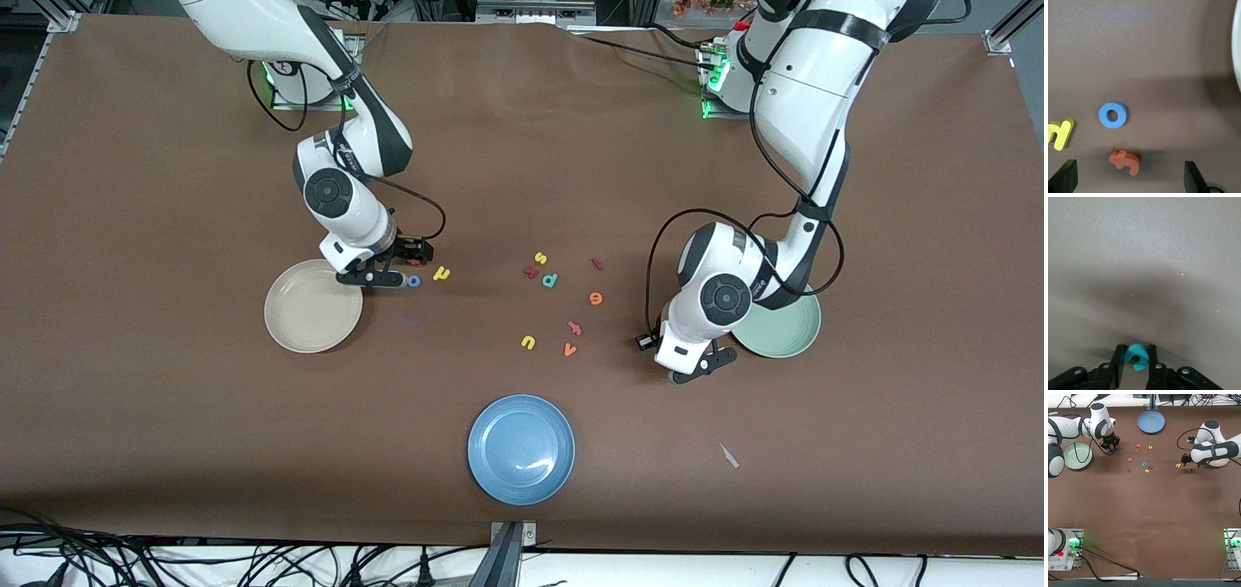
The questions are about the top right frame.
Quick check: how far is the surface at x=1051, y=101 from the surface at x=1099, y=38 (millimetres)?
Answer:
Close to 77 mm.
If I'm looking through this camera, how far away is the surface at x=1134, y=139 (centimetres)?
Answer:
Somewhere near 17.7 cm.
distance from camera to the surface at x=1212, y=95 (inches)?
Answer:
The surface at x=1212, y=95 sits about 6.3 in away.
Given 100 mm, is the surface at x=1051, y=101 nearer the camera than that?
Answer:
no
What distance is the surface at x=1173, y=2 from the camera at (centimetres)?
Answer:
Approximately 14.7 cm.
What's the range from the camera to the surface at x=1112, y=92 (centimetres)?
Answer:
It's about 16.8 cm away.
